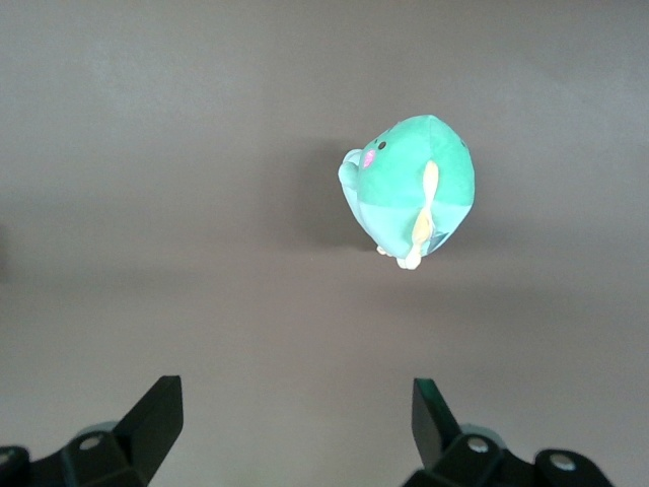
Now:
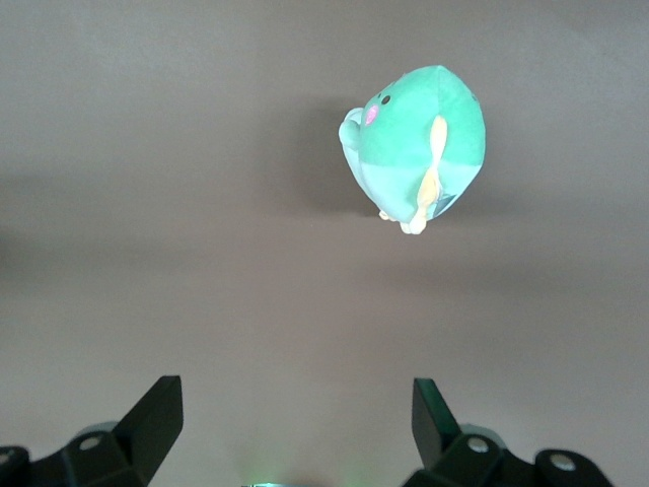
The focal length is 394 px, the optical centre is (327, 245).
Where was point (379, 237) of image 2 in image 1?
[377, 271]
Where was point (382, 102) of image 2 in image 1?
[379, 148]
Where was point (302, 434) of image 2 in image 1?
[301, 469]
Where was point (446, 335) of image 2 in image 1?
[444, 367]
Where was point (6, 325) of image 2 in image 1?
[9, 356]
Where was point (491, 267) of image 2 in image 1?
[486, 300]
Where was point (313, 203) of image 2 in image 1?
[314, 238]
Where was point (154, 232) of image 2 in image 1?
[160, 265]
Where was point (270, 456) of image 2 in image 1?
out of view
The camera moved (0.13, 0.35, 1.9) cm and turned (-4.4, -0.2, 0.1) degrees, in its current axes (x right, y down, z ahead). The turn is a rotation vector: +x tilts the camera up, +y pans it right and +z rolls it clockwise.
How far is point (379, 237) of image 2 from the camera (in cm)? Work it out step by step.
In image 1: (377, 271)
Lens distortion: small
With the camera's turn undone = (377, 271) rotated by (4.4, 0.2, -0.1) degrees = (378, 241)
Parallax in y = 241 - 237 = 4 px, too small to triangulate
Depth by eye ≈ 50.0 cm
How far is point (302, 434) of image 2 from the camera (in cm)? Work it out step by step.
In image 1: (301, 469)
Lens distortion: small
With the camera's turn undone = (301, 469) rotated by (4.4, 0.2, -0.1) degrees = (304, 431)
Parallax in y = 431 - 434 = -3 px, too small to triangulate
Depth by eye ≈ 60.5 cm
